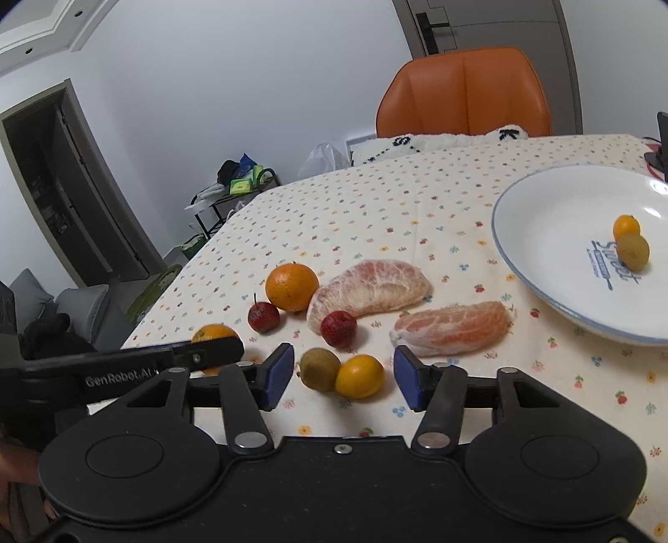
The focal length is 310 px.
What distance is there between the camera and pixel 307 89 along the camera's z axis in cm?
150.9

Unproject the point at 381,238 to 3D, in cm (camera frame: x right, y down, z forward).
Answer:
(3.7, -3.6, 29.9)

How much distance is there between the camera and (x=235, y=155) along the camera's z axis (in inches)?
73.51

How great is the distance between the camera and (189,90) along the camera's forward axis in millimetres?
1604

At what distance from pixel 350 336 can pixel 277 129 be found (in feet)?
5.92

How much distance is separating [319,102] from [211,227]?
119.5 cm

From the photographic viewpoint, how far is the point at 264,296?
285mm

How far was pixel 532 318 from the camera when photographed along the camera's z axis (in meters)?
0.17

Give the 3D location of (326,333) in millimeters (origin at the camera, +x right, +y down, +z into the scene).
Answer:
(-11, 38, 200)

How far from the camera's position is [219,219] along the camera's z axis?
2.06 m

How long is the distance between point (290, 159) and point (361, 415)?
1869 mm

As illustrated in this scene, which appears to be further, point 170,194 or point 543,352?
point 170,194

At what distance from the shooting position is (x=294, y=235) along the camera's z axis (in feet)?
1.21

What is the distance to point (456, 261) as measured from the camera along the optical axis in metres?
0.23

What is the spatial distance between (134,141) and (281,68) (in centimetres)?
142.2

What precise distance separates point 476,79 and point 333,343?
74.7cm

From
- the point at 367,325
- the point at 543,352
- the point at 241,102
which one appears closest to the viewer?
the point at 543,352

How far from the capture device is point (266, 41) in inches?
53.01

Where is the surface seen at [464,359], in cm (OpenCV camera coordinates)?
(6.9, 4.8, 16.5)

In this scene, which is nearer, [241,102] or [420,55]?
[420,55]

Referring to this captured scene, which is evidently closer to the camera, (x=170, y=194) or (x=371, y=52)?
(x=371, y=52)

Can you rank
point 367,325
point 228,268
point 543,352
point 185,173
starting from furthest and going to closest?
point 185,173 > point 228,268 > point 367,325 > point 543,352

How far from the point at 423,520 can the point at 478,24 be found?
5.750 ft
